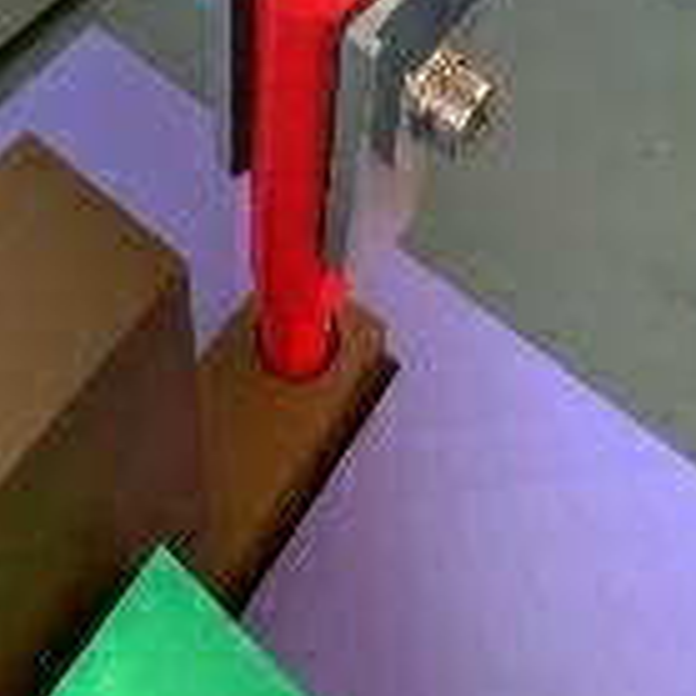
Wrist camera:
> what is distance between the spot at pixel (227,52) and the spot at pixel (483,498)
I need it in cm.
Looks like 9.0 centimeters.
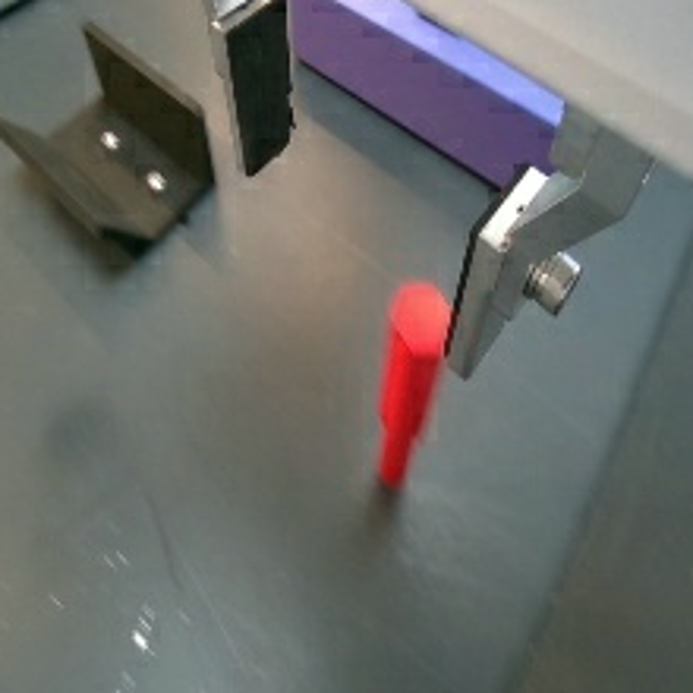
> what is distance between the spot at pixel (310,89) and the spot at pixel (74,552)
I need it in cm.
Looks like 29.3 centimeters.
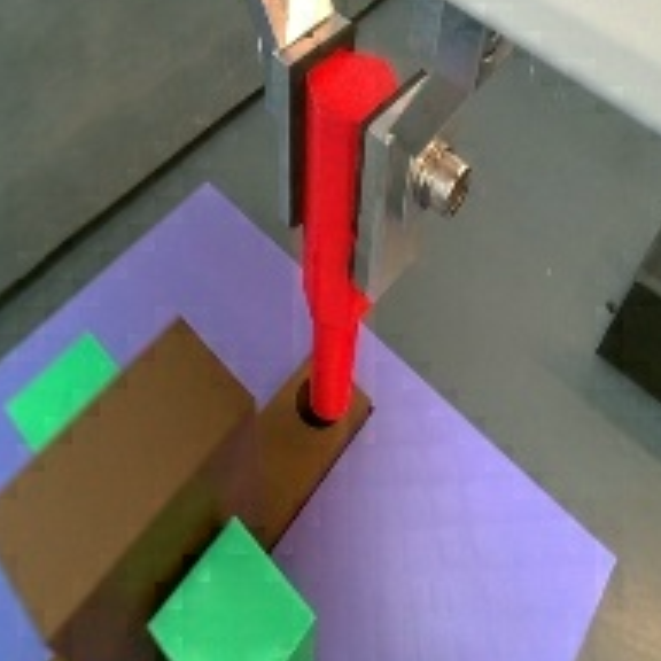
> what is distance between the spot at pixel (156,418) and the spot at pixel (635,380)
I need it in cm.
Looks like 27.6 centimeters.
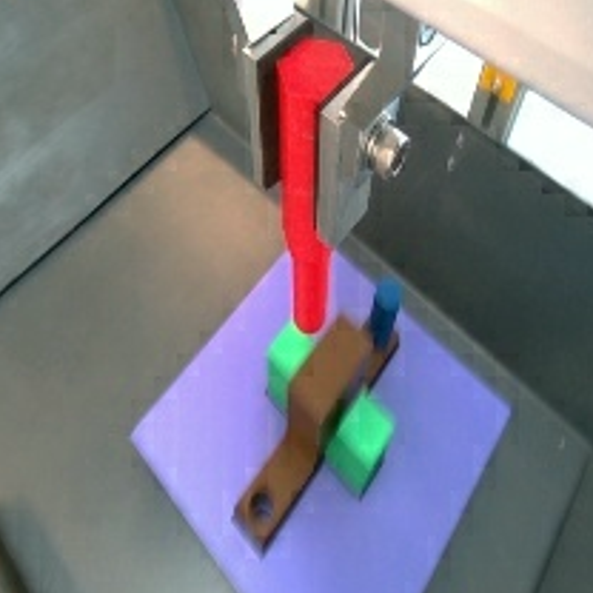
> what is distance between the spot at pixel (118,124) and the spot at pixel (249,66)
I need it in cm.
Looks like 47.9 centimeters.
